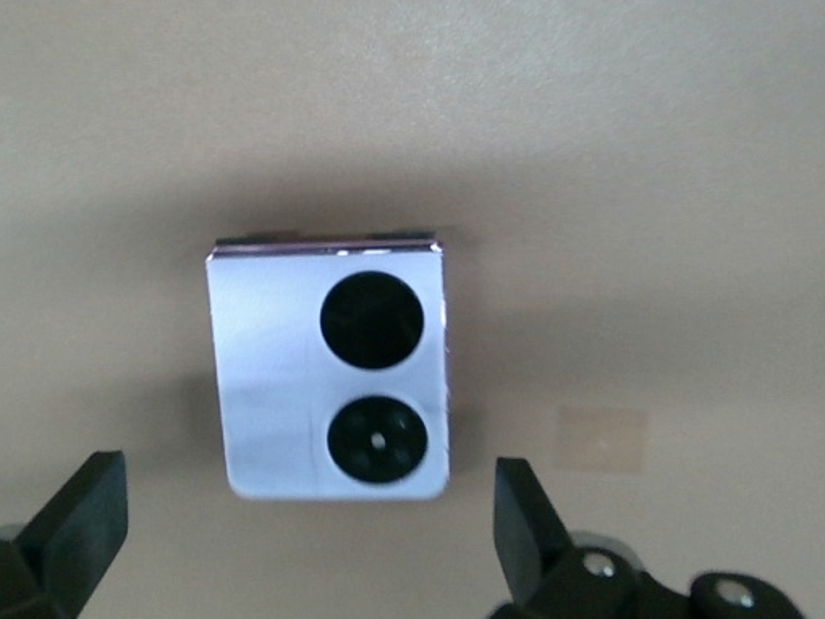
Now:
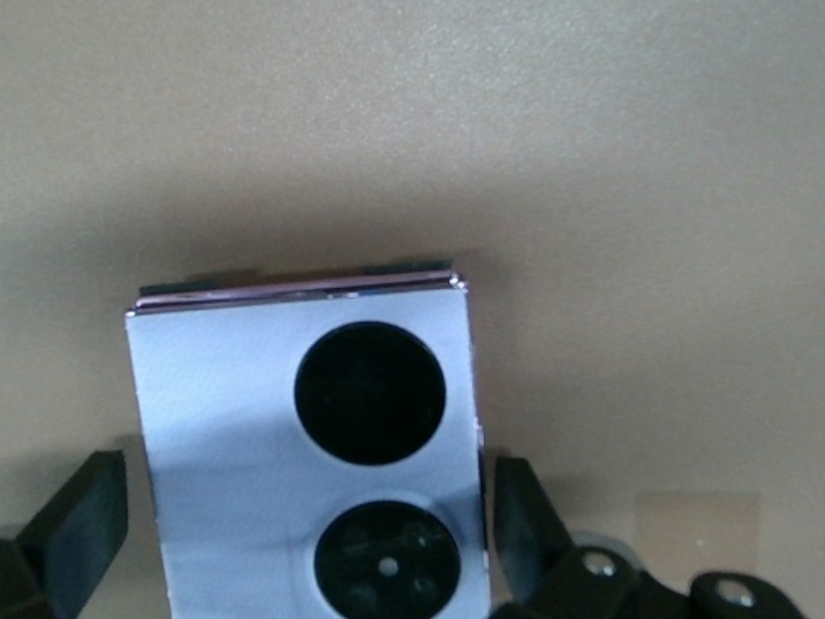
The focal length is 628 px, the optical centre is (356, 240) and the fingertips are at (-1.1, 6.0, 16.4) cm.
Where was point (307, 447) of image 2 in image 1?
[327, 356]
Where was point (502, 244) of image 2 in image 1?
[473, 222]
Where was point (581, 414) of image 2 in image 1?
[523, 347]
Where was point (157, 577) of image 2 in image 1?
[217, 441]
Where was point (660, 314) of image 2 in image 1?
[588, 279]
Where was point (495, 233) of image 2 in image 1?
[469, 214]
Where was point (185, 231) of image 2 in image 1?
[247, 202]
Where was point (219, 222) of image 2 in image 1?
[272, 196]
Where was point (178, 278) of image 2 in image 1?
[241, 235]
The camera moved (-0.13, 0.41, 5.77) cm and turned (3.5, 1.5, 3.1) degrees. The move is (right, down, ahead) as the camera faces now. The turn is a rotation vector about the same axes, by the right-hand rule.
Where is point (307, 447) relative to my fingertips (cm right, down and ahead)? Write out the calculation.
In image 1: (327, 356)
Lens distortion: small
Corrected for the turn = (327, 356) rotated by (-3.5, -1.5, -3.1) degrees = (317, 398)
Parallax in y = 398 - 447 = -49 px
Pixels from centre = 398 - 240 = 158 px
Depth = (focal length * move down - pixels from centre * move ahead) / parallax = (628 * 0.41 - 158 * 5.77) / (-49) = (257.48 - 911.66) / (-49) = -654.18 / (-49) = 13.4 cm
Right of the camera = (x - centre x) * depth / focal length = (307 - 356) * 13.4 / 628 = -1.0 cm
Down from the camera = (y - centre y) * depth / focal length = (447 - 240) * 13.4 / 628 = 4.4 cm
Offset = (right, down, depth) - fingertips = (-1.0, 4.4, 13.4) - (-1.1, 6.0, 16.4) = (0.1, -1.6, -3.0) cm
Between the fingers? no
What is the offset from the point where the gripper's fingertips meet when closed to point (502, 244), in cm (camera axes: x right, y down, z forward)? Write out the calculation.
In image 1: (473, 222)
Lens distortion: small
Corrected for the turn = (473, 222) rotated by (-3.5, -1.5, -3.1) degrees = (456, 255)
Parallax in x = 456 - 502 = -46 px
Pixels from centre = 456 - 356 = 100 px
Depth = (focal length * move right - pixels from centre * move ahead) / parallax = (628 * (-0.13) - 100 * 5.77) / (-46) = (-81.64 - 577) / (-46) = -658.64 / (-46) = 14.3 cm
Right of the camera = (x - centre x) * depth / focal length = (502 - 356) * 14.3 / 628 = 3.3 cm
Down from the camera = (y - centre y) * depth / focal length = (244 - 240) * 14.3 / 628 = 0.1 cm
Offset = (right, down, depth) - fingertips = (3.3, 0.1, 14.3) - (-1.1, 6.0, 16.4) = (4.4, -5.9, -2.1) cm
Between the fingers? no
